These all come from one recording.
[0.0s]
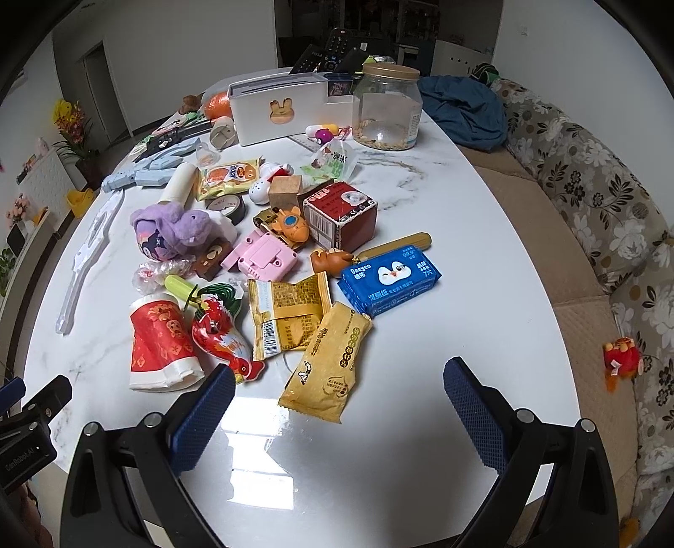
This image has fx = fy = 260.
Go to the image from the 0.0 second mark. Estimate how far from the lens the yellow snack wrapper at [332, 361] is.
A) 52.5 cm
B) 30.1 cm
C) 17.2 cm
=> C
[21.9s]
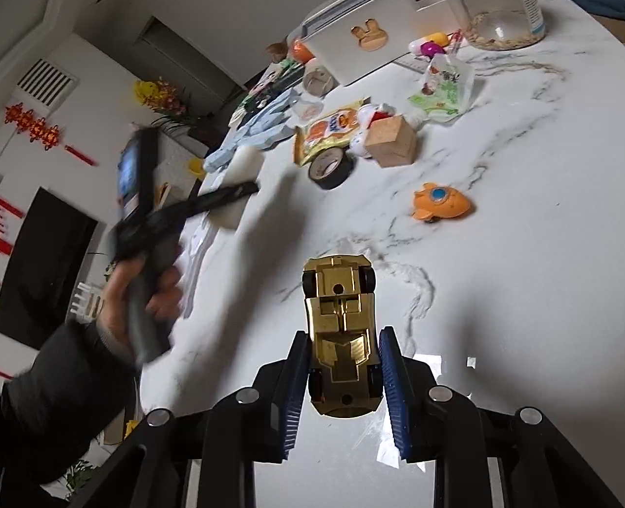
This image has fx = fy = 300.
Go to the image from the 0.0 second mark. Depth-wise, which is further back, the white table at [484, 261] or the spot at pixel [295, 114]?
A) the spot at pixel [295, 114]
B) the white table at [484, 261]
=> A
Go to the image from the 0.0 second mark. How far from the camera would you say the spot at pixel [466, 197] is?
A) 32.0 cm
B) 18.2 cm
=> A
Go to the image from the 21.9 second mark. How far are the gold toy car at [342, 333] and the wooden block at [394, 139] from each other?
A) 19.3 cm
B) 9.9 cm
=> A
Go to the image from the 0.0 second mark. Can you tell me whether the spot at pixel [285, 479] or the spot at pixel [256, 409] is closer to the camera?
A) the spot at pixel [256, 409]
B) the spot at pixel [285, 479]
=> B
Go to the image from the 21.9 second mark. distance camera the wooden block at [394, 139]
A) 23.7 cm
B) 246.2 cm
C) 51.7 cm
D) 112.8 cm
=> A
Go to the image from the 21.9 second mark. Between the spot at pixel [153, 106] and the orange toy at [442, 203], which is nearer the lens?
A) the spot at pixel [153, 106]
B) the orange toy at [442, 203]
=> B
